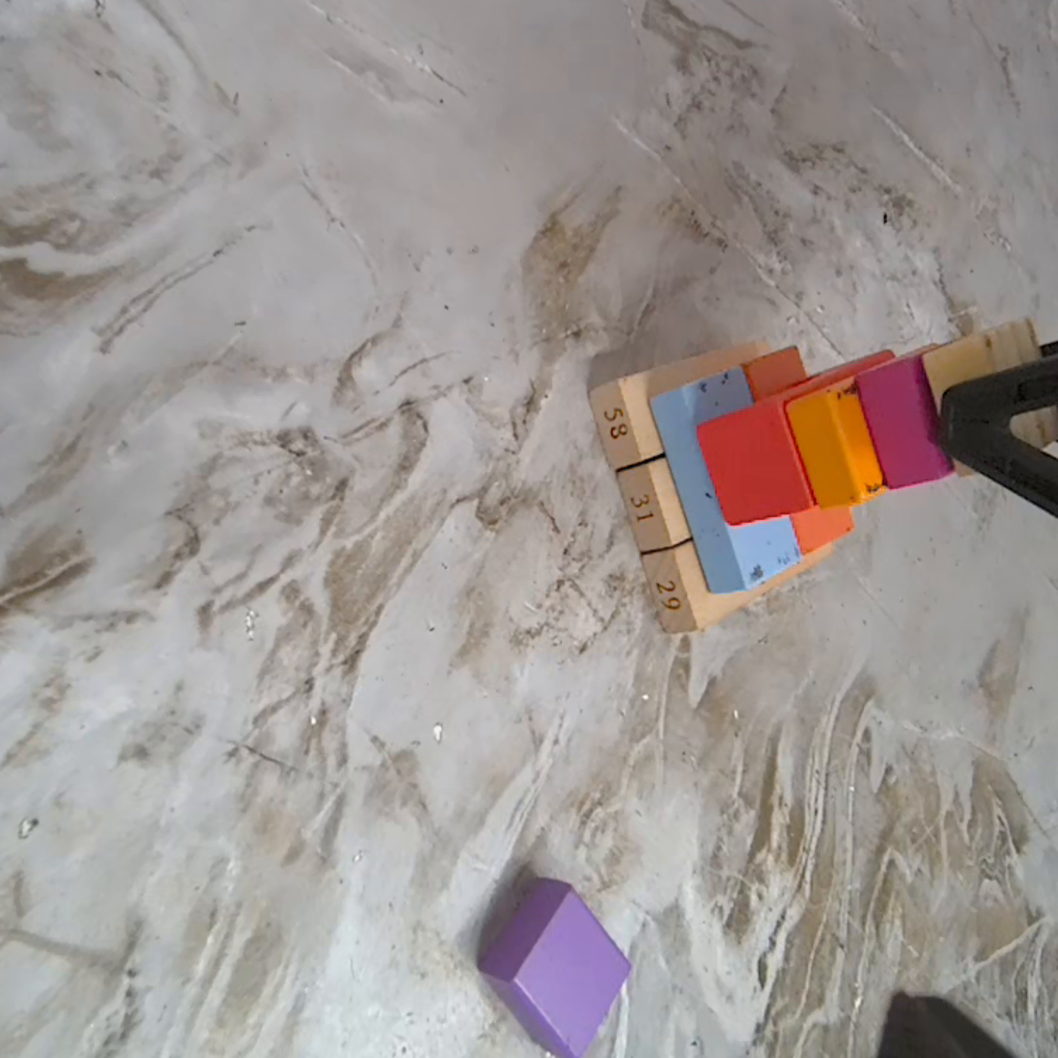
Carrying the light blue block at 746,558 to the purple cube at 550,961 means a horizontal move to the left in the frame.
Looking at the image, the light blue block at 746,558 is positioned relative to the purple cube at 550,961 in this vertical direction: up.
Sliding the purple cube at 550,961 over to the yellow-orange block at 831,429 would move it in the image in this vertical direction: up.
The yellow-orange block at 831,429 lies, in relation to the purple cube at 550,961, on the right side of it in the image.
